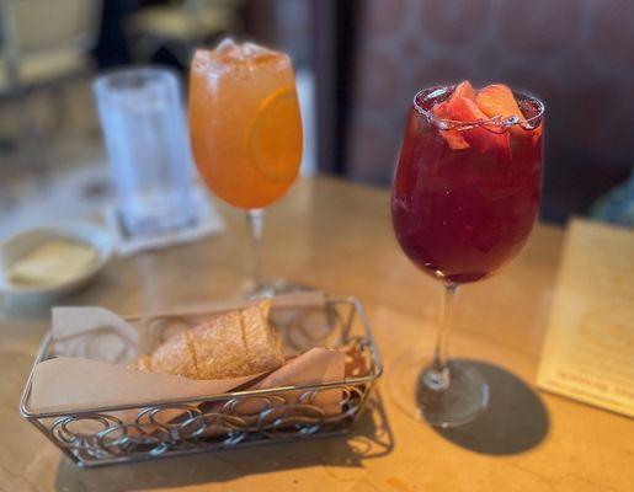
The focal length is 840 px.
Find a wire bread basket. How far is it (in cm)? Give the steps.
Position in the image: (224, 408)
Edge pixels: (52, 440), (379, 364)
Apparent size = sqrt((379 - 52)^2 + (440 - 364)^2) = 336 px
Real size ≈ 21.9 cm
Distance = focal length * real size / apparent size = 840 * 21.9 / 336 = 54.8 cm
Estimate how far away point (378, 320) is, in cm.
69.6
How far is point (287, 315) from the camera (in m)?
0.629
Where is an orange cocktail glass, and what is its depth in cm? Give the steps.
Position in the image: (246, 128)
Edge pixels: (229, 39), (264, 293)
Apparent size = sqrt((264 - 229)^2 + (293 - 39)^2) = 256 px
Real size ≈ 19.4 cm
Distance = focal length * real size / apparent size = 840 * 19.4 / 256 = 63.7 cm
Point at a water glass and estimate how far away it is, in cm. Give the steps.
Position in the image: (147, 148)
Edge pixels: (133, 68), (161, 230)
Apparent size = sqrt((161 - 133)^2 + (230 - 68)^2) = 164 px
Real size ≈ 16.5 cm
Distance = focal length * real size / apparent size = 840 * 16.5 / 164 = 84.5 cm
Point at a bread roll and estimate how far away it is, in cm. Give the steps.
Position in the image: (219, 347)
Edge pixels: (129, 368), (273, 335)
Apparent size = sqrt((273 - 129)^2 + (368 - 335)^2) = 148 px
Real size ≈ 9.6 cm
Distance = focal length * real size / apparent size = 840 * 9.6 / 148 = 54.5 cm
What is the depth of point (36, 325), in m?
0.684
